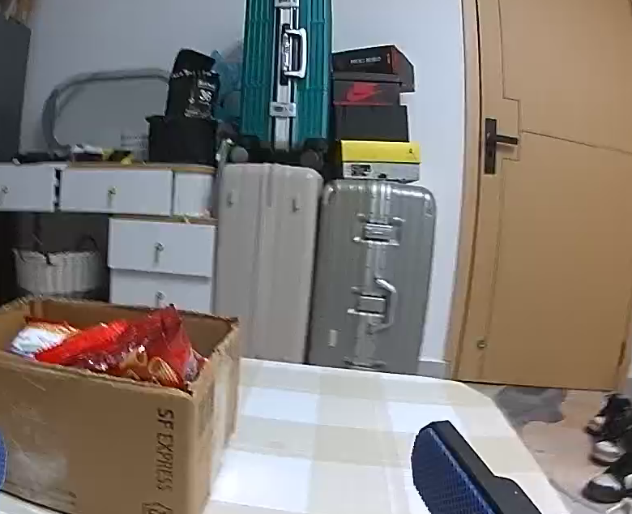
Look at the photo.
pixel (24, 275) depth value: 1.58 m
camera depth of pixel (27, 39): 2.03 m
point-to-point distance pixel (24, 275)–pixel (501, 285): 1.98 m
